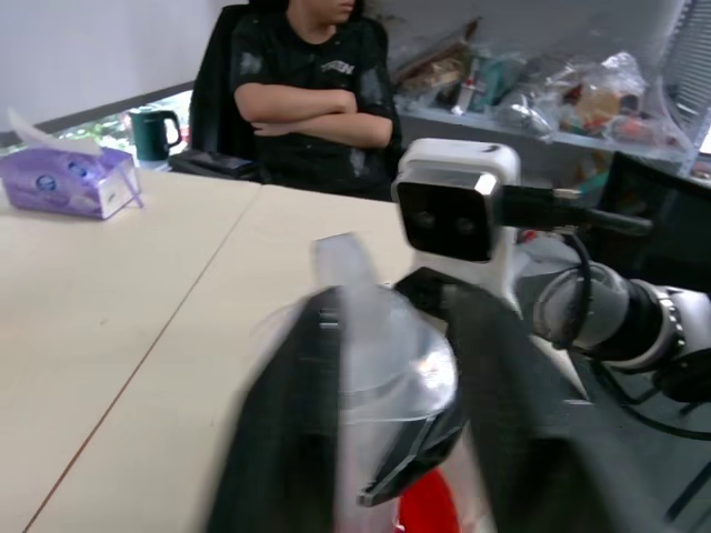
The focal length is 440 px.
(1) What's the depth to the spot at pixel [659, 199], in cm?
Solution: Depth: 85 cm.
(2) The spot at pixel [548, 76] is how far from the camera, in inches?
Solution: 54 in or so.
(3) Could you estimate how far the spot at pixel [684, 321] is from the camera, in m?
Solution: Looks like 0.29 m.
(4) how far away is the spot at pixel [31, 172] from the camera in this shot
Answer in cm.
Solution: The spot at pixel [31, 172] sits about 47 cm away.
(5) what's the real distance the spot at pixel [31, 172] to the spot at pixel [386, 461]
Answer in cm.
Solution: About 53 cm, straight-line.
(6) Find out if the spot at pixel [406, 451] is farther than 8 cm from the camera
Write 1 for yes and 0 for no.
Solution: 1
